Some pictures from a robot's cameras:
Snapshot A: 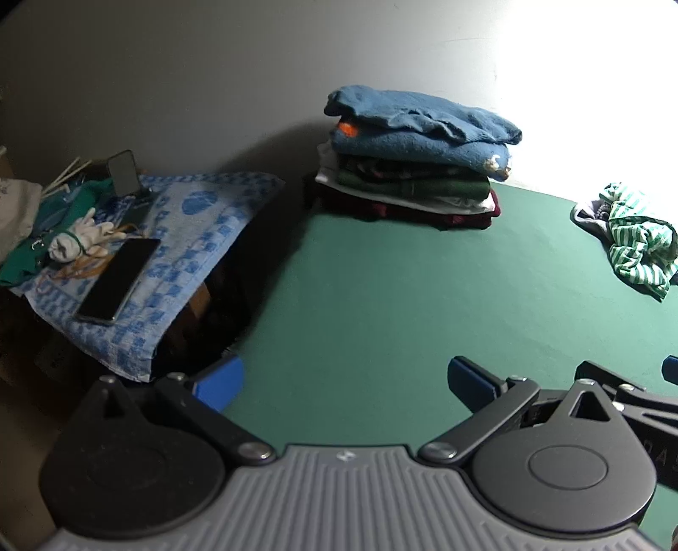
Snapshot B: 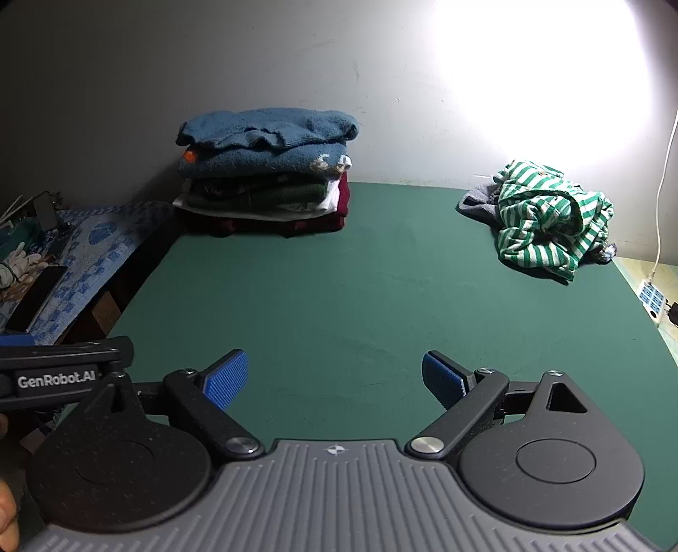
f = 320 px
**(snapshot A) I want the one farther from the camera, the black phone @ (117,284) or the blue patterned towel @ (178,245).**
The blue patterned towel.

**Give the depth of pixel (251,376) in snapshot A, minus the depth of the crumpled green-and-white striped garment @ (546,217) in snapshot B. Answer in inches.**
-4.2 inches.

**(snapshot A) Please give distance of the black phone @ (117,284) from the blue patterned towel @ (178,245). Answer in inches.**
4.5 inches.

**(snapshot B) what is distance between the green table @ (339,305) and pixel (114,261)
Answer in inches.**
16.2 inches.

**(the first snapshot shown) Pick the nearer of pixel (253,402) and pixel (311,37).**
Pixel (253,402).

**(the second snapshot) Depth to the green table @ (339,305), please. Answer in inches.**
14.2 inches.

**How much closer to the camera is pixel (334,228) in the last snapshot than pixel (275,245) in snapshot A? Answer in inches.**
12.1 inches.

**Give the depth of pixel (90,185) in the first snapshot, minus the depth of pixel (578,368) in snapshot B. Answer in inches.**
9.1 inches.

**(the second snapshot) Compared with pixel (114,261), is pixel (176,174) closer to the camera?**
No.

